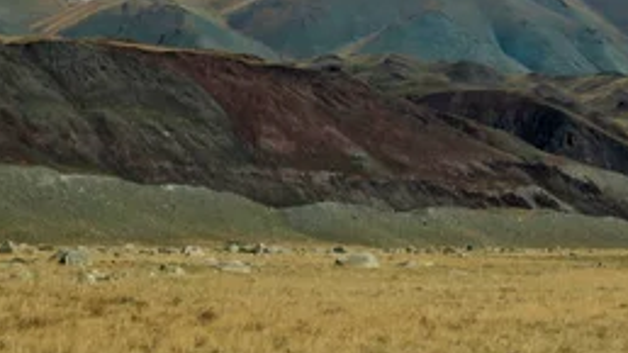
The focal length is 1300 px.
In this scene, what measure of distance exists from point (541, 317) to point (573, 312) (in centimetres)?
189

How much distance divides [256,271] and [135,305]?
702 inches

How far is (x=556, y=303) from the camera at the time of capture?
3311cm

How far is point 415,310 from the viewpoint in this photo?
2966cm

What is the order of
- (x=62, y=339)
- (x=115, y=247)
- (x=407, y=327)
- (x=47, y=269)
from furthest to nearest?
(x=115, y=247)
(x=47, y=269)
(x=407, y=327)
(x=62, y=339)

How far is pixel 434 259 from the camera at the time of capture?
68.1 m

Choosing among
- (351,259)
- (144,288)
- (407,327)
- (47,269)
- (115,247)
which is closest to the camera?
(407,327)

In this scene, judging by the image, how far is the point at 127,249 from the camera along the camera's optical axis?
68.3 metres

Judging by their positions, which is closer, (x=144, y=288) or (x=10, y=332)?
(x=10, y=332)

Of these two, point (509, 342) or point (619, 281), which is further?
point (619, 281)

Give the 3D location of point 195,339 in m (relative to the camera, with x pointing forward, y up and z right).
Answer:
(21.82, -2.71, -1.96)

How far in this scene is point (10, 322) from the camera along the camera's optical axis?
78.4 feet

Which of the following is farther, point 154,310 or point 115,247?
point 115,247

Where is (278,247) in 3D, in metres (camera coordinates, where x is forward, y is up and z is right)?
(78.62, -4.25, -2.12)

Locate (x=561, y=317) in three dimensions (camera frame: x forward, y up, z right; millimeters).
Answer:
(28536, -3096, 5428)

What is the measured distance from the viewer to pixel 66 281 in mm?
36339

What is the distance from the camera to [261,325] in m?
24.6

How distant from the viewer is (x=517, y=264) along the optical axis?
61.7 metres

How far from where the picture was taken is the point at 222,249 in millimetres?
73103

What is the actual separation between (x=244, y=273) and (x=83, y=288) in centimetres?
1112

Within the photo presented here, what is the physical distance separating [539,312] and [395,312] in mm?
3604

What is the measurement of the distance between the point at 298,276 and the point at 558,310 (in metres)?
14.1

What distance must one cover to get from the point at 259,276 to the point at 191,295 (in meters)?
10.8
